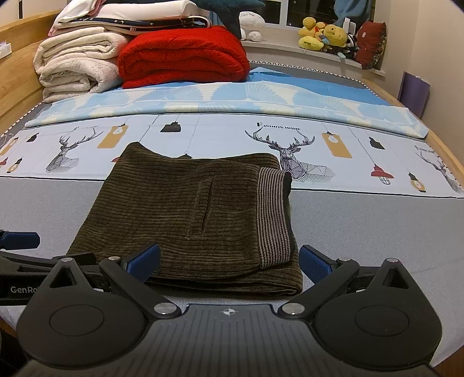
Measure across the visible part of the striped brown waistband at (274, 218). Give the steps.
True size: about 3.5 cm
Opposite edges: (257, 218), (285, 218)
Size in pixels = 285 - 257 = 28 px
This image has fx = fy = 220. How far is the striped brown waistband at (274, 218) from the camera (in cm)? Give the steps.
Distance from the camera = focal length * true size / size in pixels = 220 * 3.5 / 28 = 27.5 cm
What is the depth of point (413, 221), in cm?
35.0
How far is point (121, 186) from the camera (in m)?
0.336
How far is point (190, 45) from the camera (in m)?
0.708
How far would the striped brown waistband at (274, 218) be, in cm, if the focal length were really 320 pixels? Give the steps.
Distance from the camera = focal length * true size / size in pixels = 320 * 3.5 / 28 = 40.0 cm
